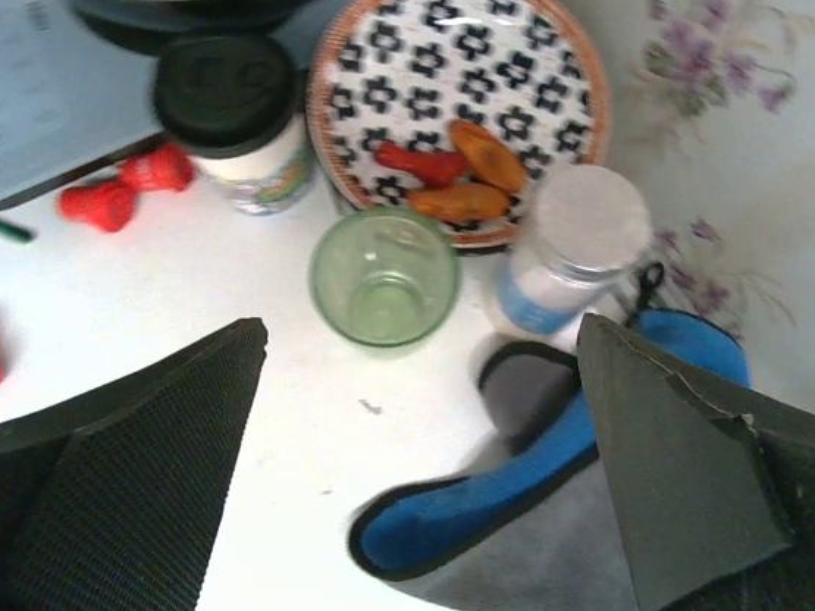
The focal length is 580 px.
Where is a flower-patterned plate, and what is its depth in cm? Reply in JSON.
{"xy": [444, 43], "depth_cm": 42.1}
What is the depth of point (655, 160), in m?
0.428
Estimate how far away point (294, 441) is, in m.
0.372
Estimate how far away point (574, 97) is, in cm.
40.5
